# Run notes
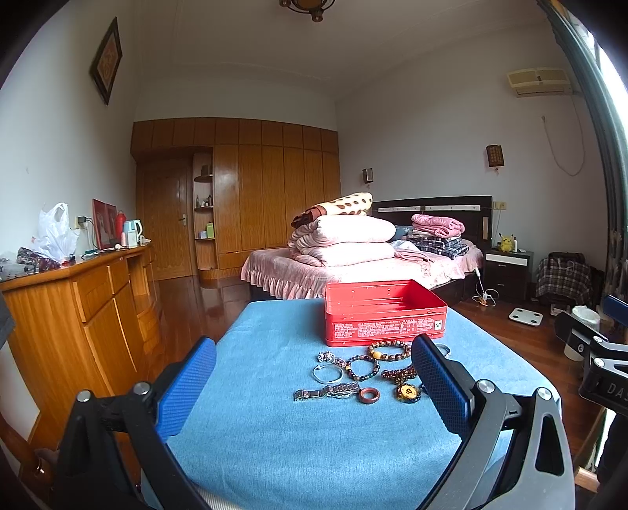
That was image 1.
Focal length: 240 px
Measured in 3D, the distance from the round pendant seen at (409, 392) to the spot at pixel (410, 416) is 4cm.
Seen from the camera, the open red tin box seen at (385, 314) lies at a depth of 43cm.
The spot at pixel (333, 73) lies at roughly 315cm from the camera.
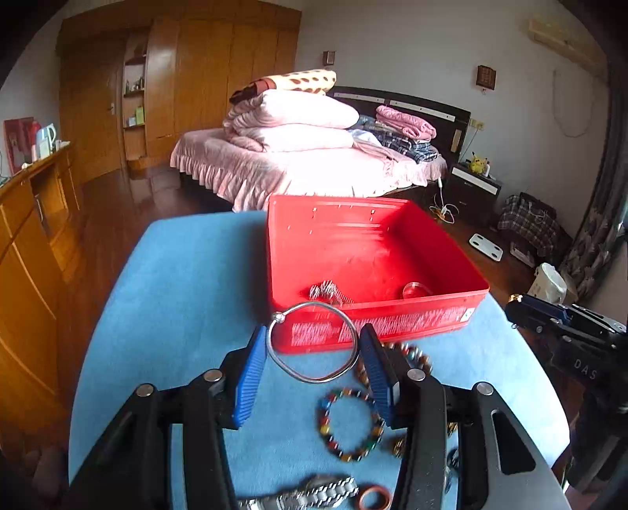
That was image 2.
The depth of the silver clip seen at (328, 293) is 29cm.
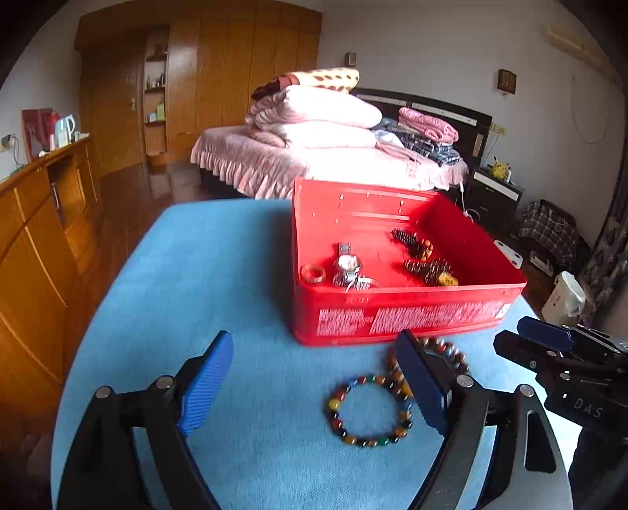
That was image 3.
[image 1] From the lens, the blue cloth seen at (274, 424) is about 25cm away.
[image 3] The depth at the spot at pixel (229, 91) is 246cm.
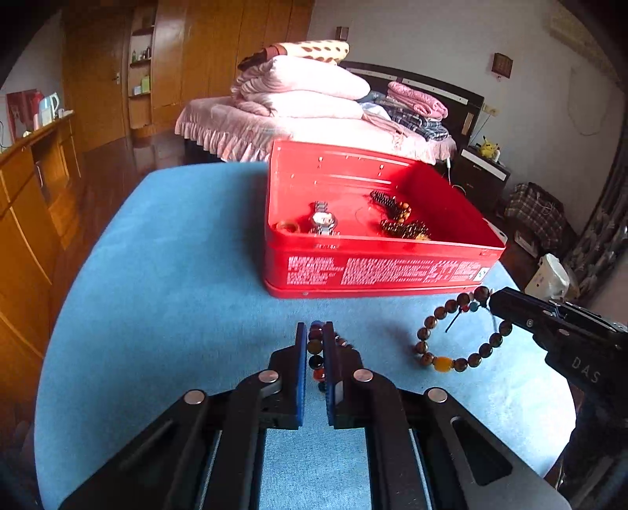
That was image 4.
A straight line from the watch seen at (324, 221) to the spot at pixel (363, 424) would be 22cm long.
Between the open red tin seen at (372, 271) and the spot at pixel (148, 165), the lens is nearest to the open red tin seen at (372, 271).
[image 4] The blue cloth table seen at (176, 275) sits 20cm from the camera.
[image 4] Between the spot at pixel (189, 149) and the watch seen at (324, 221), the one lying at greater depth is the spot at pixel (189, 149).
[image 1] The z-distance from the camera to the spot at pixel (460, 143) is 223cm.
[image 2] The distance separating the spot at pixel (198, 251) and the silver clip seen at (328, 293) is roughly 21cm.
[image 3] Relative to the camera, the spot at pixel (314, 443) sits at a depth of 13cm.
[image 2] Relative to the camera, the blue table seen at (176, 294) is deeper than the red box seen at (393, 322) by 5cm.
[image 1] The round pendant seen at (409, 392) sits 28cm from the camera.
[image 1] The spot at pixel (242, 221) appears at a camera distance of 355cm.
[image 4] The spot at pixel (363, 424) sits 6cm from the camera.
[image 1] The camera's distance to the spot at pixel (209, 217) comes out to 348cm.
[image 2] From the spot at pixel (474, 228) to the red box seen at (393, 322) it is 209cm.
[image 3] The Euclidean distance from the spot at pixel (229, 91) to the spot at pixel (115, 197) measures 201cm.
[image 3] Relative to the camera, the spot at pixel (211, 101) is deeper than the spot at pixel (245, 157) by 123cm.
